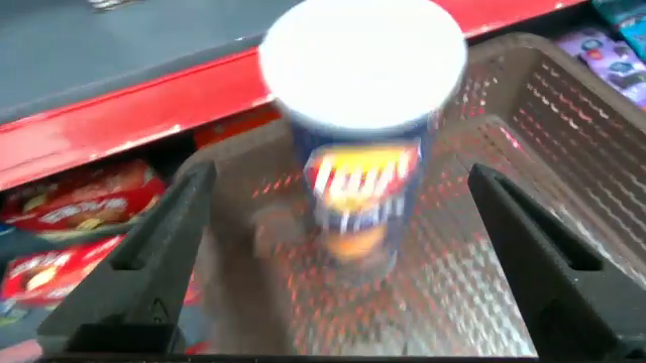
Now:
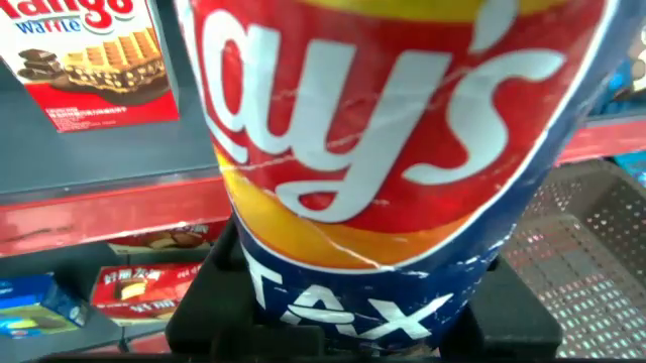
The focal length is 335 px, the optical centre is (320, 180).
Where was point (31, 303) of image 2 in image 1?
out of view
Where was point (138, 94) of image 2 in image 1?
out of view
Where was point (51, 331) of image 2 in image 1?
out of view
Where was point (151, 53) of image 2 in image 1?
out of view
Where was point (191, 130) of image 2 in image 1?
out of view
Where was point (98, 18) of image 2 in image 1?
out of view
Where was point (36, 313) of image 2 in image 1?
out of view
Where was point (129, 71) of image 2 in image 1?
out of view
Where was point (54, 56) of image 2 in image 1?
out of view
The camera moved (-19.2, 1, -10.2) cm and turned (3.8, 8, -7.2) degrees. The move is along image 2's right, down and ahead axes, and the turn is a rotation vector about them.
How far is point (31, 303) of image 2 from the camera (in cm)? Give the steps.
Same point in image 1: out of view, so can't triangulate
Depth by eye: about 43.0 cm
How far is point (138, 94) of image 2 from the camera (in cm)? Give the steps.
Same point in image 1: out of view, so can't triangulate
Depth by eye: about 25.5 cm
